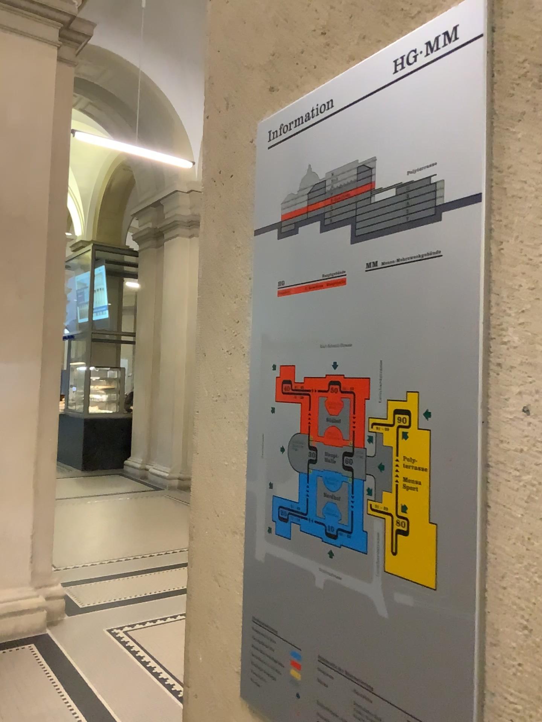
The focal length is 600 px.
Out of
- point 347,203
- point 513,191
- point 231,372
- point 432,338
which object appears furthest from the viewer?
point 231,372

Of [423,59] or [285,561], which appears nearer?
[423,59]

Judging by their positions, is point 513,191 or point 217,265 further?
point 217,265

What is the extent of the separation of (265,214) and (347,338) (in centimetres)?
28

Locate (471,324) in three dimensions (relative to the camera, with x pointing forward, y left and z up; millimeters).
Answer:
(620, -207, 30)

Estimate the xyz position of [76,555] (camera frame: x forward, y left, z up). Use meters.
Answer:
(4.78, 1.54, -1.61)

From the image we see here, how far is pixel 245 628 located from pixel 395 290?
0.57 meters

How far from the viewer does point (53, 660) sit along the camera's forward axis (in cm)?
348

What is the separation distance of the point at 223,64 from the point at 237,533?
821 mm

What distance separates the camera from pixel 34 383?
397 cm

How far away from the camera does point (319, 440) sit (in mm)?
806

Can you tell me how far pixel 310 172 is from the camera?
851mm

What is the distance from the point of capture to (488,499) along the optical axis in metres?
0.61

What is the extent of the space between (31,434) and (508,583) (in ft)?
12.6

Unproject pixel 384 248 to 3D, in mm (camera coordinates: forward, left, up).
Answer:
(726, -137, 127)

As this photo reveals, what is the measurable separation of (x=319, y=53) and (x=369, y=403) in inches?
20.3

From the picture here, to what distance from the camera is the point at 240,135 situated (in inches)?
40.4

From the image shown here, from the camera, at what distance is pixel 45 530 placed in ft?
13.4

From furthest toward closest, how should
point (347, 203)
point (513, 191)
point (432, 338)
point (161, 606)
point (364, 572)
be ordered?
point (161, 606) > point (347, 203) > point (364, 572) > point (432, 338) > point (513, 191)

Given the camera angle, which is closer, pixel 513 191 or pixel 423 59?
pixel 513 191

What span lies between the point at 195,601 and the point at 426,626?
1.81 ft

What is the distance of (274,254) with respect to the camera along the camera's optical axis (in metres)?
0.91

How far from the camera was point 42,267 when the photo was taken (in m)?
4.00
